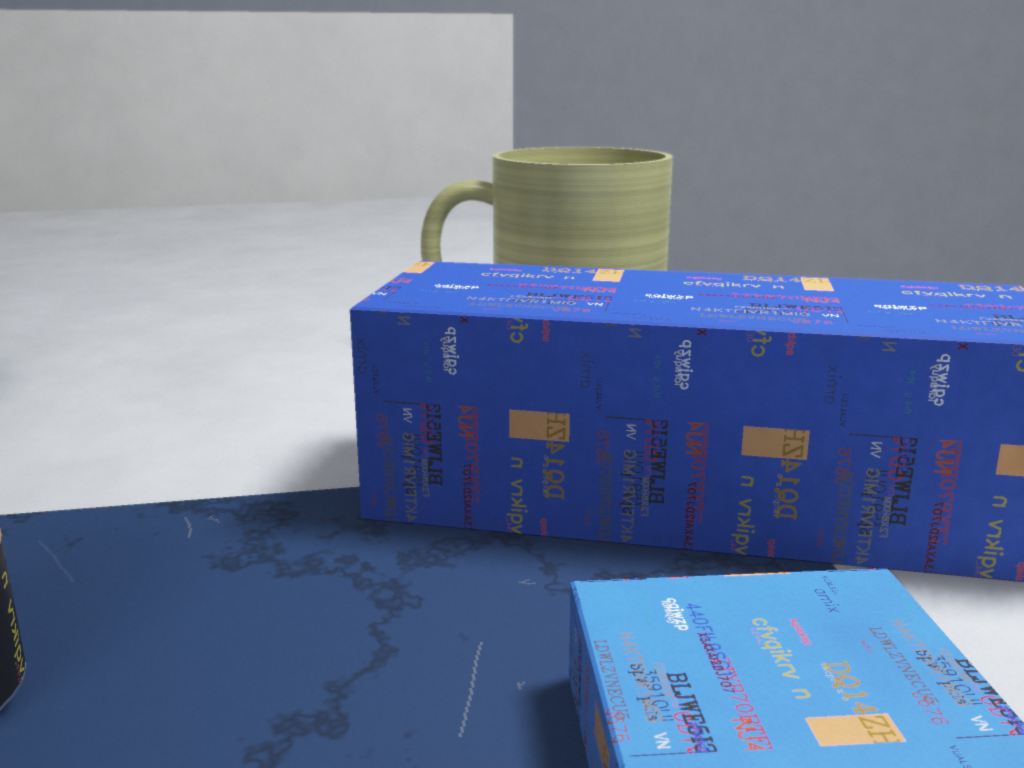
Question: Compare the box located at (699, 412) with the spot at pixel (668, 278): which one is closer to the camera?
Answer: box located at (699, 412)

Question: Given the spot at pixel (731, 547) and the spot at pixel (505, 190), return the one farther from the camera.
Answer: spot at pixel (505, 190)

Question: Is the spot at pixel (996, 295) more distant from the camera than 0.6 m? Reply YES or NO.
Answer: NO

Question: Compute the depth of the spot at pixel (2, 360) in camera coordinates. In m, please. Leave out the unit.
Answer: 0.487

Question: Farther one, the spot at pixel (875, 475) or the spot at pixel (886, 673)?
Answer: spot at pixel (875, 475)

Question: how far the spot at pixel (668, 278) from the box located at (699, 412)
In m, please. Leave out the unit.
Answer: 0.066

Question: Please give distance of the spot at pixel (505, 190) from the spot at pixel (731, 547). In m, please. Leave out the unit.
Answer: 0.210

